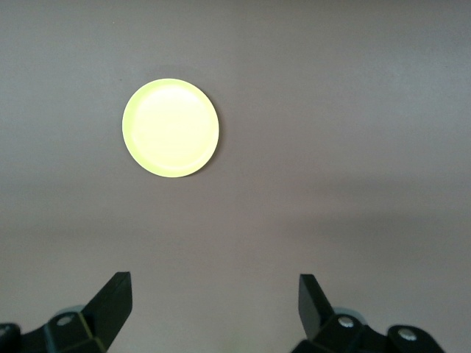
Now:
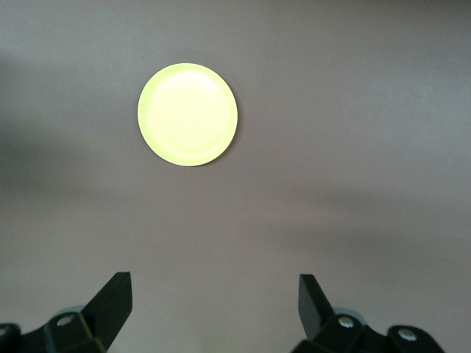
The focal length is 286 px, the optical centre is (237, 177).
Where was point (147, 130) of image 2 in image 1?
[134, 148]
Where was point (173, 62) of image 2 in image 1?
[149, 79]
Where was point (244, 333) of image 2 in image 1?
[257, 334]
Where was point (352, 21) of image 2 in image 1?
[314, 16]
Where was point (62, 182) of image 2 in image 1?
[60, 209]
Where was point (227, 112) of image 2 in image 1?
[208, 119]
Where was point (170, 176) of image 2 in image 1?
[162, 190]
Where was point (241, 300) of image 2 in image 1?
[248, 301]
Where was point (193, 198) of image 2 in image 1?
[188, 208]
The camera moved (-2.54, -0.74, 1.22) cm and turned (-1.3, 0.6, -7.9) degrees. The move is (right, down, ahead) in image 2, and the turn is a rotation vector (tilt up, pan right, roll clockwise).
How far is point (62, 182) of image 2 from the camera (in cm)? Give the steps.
In image 1: (60, 209)
Lens distortion: small
With the camera's turn undone = (60, 209) rotated by (1.3, -0.6, 7.9) degrees = (54, 178)
Parallax in x = 54 - 62 = -8 px, too small to triangulate
Estimated depth: about 57.0 cm
